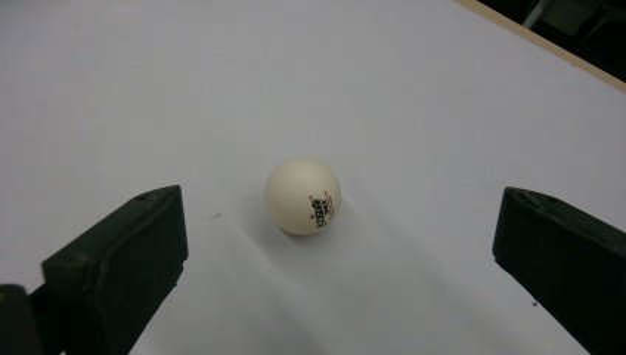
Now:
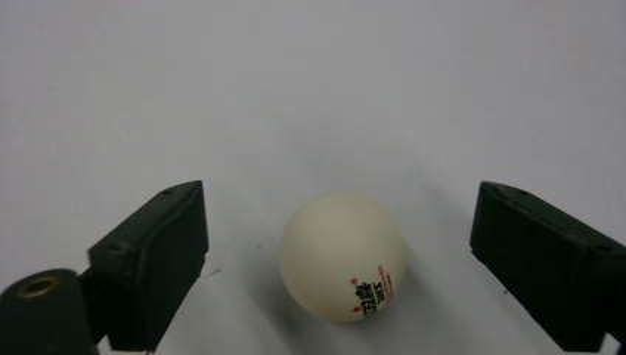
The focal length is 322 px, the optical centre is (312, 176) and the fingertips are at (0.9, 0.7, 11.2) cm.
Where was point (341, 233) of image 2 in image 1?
[303, 174]
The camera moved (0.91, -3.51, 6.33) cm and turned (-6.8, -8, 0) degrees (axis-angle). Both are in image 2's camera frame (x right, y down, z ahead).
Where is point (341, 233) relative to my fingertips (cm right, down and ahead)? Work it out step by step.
Match in image 1: (303, 174)
Lens distortion: small
Without the rotation = (303, 174) rotated by (6.8, 8, 0) degrees = (348, 135)
Parallax in y = 135 − 233 = -98 px
Pixels from centre = 135 − 176 = -41 px
Depth = (focal length × move down − pixels from centre × move ahead) / parallax = (322 × (-3.51) − (-41) × 6.33) / (-98) = (-1130.22 − (-259.53)) / (-98) = -870.69 / (-98) = 8.9 cm
Right of the camera = (x − centre x) × depth / focal length = (341 − 312) × 8.9 / 322 = 0.8 cm
Down from the camera = (y − centre y) × depth / focal length = (233 − 176) × 8.9 / 322 = 1.6 cm
From the fingertips = (right, down, depth) − fingertips = (0.8, 1.6, 8.9) − (0.9, 0.7, 11.2) = (-0.1, 0.9, -2.3) cm
Between the fingers? maybe
